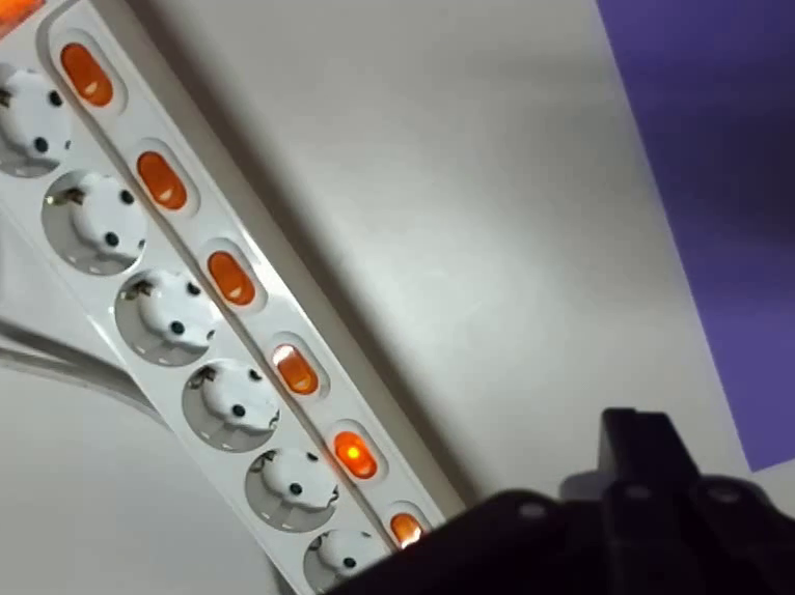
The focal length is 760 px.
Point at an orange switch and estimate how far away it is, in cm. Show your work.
Position in the image: (163, 182)
Edges: (145, 152), (179, 209)
Apparent size = √((179 - 145)² + (209 - 152)²) = 66 px
Real size ≈ 2.3 cm
Distance = focal length × real size / apparent size = 760 × 2.3 / 66 = 26.5 cm
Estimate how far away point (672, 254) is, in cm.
31.2
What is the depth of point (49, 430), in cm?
35.2
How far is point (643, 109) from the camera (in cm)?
29.4
